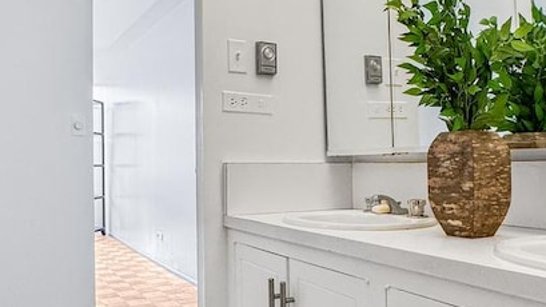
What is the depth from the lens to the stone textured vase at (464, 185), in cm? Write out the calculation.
Edge pixels: (470, 131), (470, 239)
Real size parallel to the image plane ≈ 25.2 cm
Size in pixels = 239 − 131 = 108 px
Focal length ≈ 530 px
Depth = focal length × real size / size in pixels = 530 × 25.2 / 108 = 123.7 cm
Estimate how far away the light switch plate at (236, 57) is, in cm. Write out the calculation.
Edge pixels: (238, 39), (238, 74)
Real size parallel to the image plane ≈ 12.3 cm
Size in pixels = 74 − 39 = 35 px
Depth = focal length × real size / size in pixels = 530 × 12.3 / 35 = 186.3 cm
